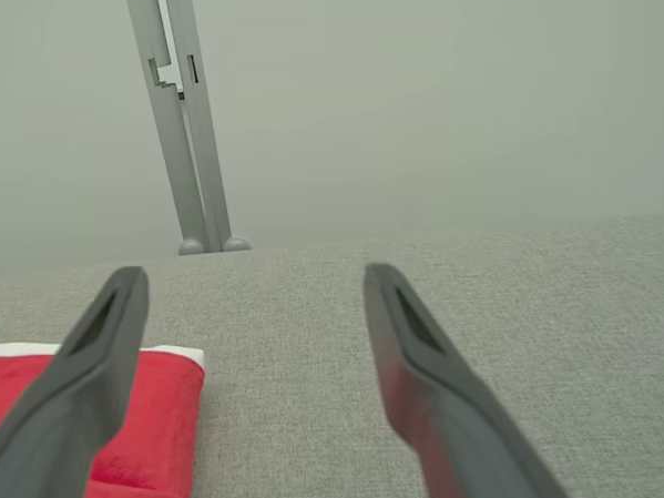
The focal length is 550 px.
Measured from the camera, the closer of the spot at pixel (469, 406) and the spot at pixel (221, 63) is the spot at pixel (469, 406).
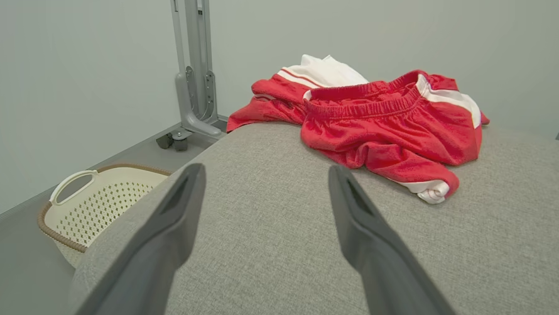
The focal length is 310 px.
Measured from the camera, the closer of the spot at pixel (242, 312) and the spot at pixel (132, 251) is the spot at pixel (132, 251).
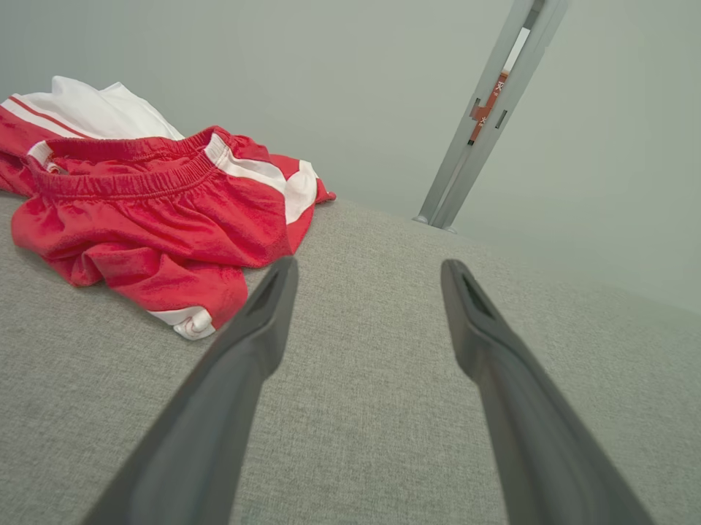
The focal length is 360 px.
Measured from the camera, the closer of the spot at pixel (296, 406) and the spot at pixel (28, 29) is the spot at pixel (296, 406).
